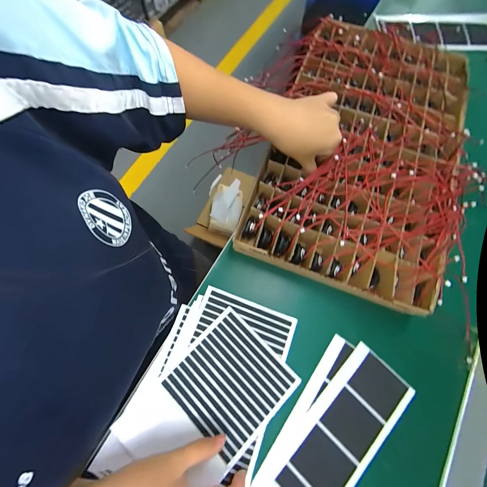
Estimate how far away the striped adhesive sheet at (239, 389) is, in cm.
28.8
